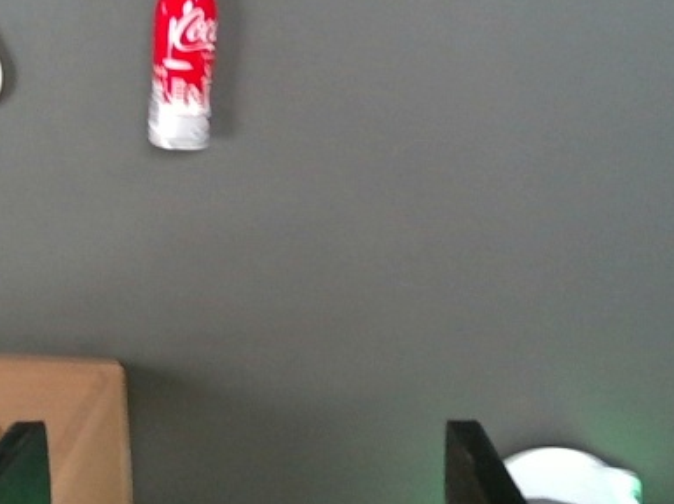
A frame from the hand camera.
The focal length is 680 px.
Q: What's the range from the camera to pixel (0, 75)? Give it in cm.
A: The depth is 57 centimeters.
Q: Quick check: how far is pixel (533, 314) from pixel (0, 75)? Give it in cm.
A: They're about 54 centimeters apart.
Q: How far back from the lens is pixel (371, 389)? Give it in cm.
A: Somewhere near 68 centimeters.
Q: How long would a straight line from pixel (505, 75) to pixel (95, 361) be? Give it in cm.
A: Looks like 47 centimeters.
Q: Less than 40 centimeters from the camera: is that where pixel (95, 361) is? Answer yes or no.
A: no
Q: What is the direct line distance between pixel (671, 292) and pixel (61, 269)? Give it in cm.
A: About 58 centimeters, straight-line.
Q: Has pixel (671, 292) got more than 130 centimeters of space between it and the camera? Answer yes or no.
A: no
